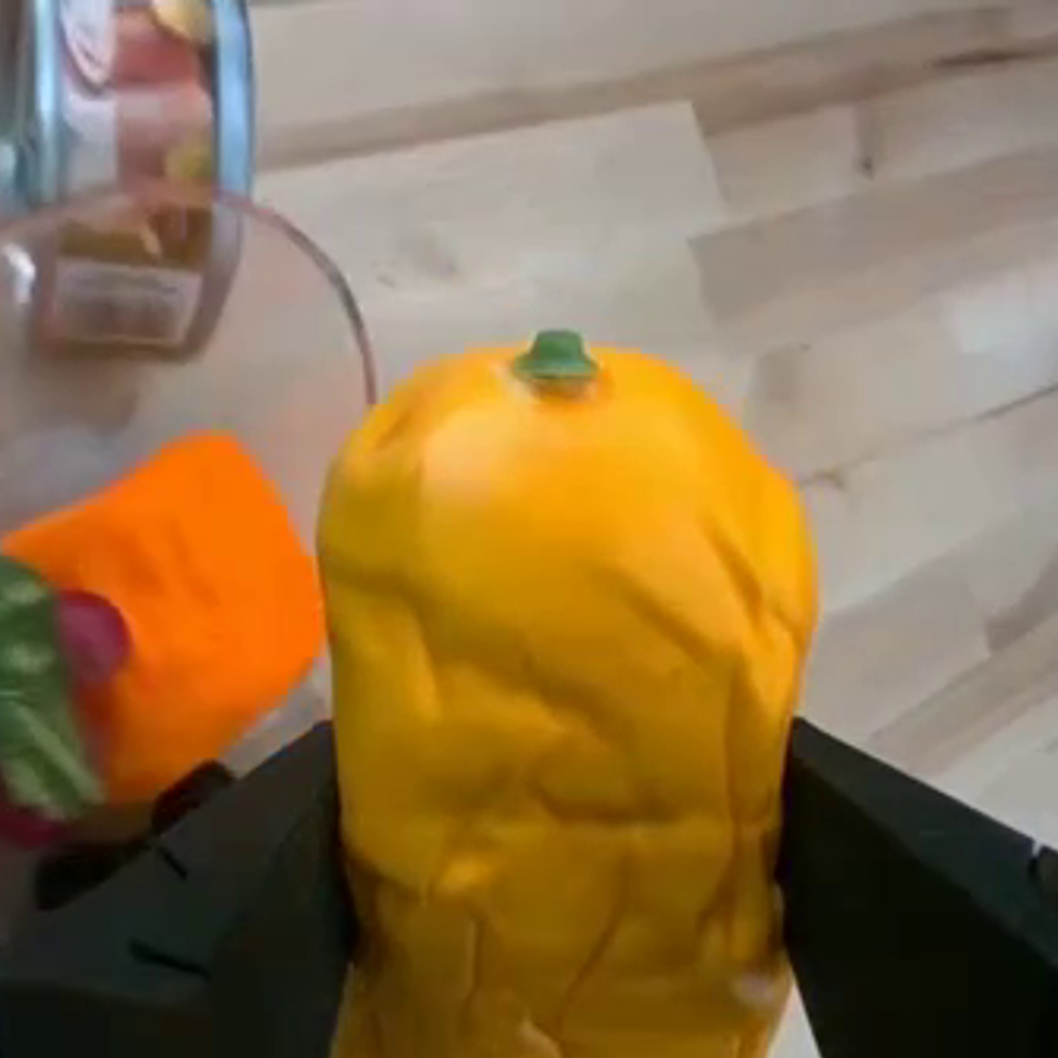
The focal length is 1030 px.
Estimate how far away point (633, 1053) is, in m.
0.093
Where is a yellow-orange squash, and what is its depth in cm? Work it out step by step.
Pixel: (557, 696)
Edge pixels: (336, 734), (787, 734)
Span in pixels = 787 - 336 = 451 px
True span: about 3.9 cm
Distance from the camera = focal length * true span / span in pixels = 1030 * 3.9 / 451 = 8.9 cm
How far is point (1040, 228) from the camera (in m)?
0.413
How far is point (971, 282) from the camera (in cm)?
39.1
